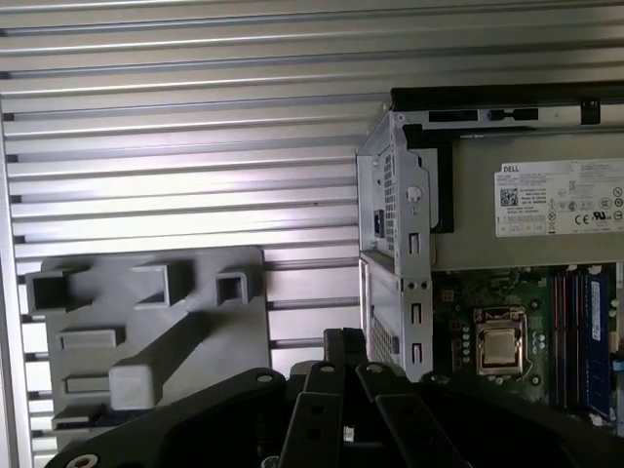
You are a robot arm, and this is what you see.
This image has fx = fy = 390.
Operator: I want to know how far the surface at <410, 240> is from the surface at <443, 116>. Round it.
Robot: 3 inches
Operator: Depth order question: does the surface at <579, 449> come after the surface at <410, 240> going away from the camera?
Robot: No
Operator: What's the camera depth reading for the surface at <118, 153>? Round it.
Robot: 15 inches
